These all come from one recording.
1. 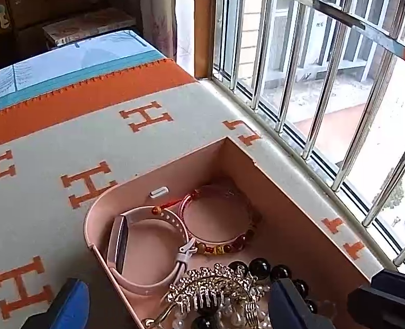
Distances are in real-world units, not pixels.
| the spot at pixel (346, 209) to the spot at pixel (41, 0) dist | 109.5 centimeters |
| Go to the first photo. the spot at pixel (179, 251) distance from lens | 21.2 centimeters |
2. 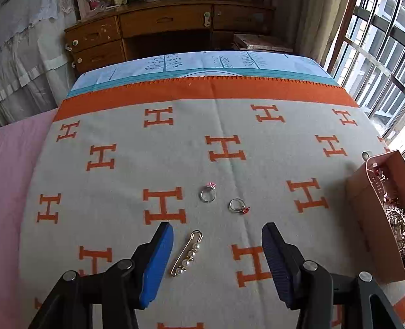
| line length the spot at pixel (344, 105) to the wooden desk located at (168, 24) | 93.8 centimeters |
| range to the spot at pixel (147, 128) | 28.2 centimeters |
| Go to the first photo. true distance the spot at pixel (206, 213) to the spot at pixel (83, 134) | 16.4 centimeters |
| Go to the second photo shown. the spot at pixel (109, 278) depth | 6.3 centimeters |
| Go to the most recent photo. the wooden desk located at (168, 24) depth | 84.5 centimeters |
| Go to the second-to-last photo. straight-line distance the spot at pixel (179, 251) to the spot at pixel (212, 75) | 95.9 centimeters |
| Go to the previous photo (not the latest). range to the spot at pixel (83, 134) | 32.9 centimeters |
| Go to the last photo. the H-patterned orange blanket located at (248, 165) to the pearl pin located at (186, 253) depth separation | 6.0 centimeters |
